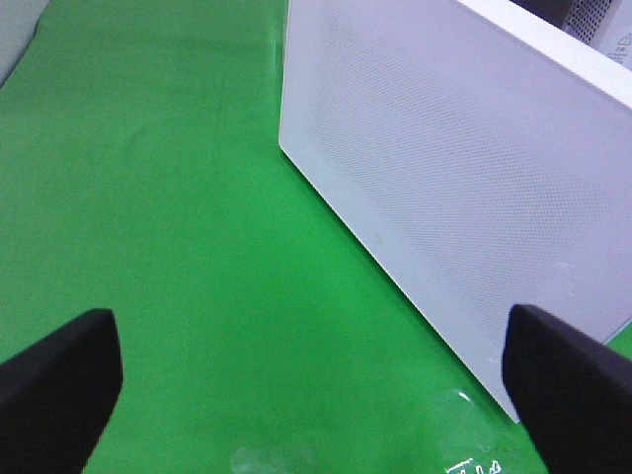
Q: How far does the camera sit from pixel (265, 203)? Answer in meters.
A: The camera sees pixel (265, 203) at a depth of 0.484 m.
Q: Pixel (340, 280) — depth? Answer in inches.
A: Pixel (340, 280) is at a depth of 16.9 in.
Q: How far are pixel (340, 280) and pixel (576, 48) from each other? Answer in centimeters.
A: A straight line from pixel (340, 280) to pixel (576, 48) would be 25.8 cm long.
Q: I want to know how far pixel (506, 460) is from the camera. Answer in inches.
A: From the viewpoint of this photo, pixel (506, 460) is 13.4 in away.
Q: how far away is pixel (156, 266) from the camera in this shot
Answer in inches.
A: In this image, the depth of pixel (156, 266) is roughly 16.8 in.
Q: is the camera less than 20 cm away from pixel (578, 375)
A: Yes
